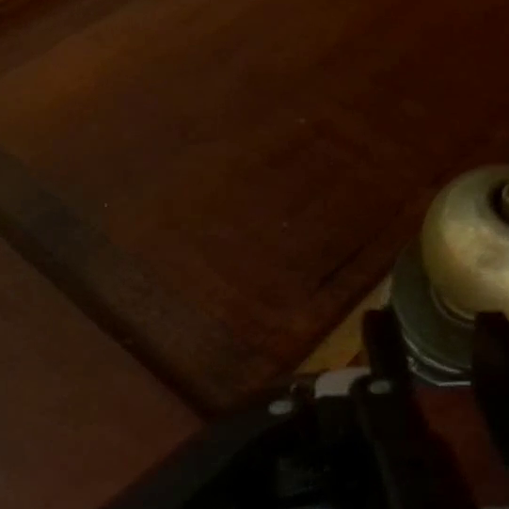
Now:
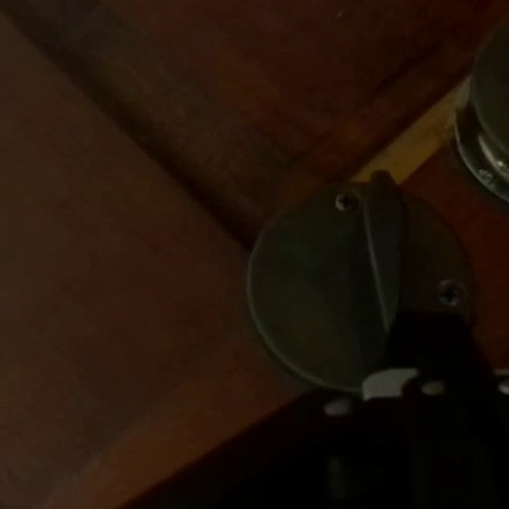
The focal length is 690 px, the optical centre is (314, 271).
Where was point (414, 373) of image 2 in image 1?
on the gripper
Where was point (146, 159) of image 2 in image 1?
[131, 361]
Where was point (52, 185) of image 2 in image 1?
[52, 389]
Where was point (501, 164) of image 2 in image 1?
[419, 353]
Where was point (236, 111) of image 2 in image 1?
[203, 311]
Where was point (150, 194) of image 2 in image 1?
[136, 392]
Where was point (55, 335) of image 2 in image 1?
out of view
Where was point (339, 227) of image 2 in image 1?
hidden
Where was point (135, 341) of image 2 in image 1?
out of view
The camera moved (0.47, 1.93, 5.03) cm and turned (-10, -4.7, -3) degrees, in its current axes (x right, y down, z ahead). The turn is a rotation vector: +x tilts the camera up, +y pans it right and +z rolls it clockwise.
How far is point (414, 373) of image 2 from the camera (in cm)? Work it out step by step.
Match in image 1: it moves with the camera, so can't triangulate
Depth ≈ 13.8 cm
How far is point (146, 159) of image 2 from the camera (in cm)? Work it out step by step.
Match in image 1: (131, 361)
Lens distortion: small
With the camera's turn undone = (131, 361) rotated by (10, 4.7, 3) degrees = (190, 232)
Disparity in y = 232 - 159 = 73 px
Pixels from centre = 232 - 271 = -39 px
Depth = (focal length · move down - pixels from centre · move ahead) / disparity = (690 · 1.93 - (-39) · 5.03) / 73 = (1331.7 - (-196.17)) / 73 = 1527.87 / 73 = 20.9 cm
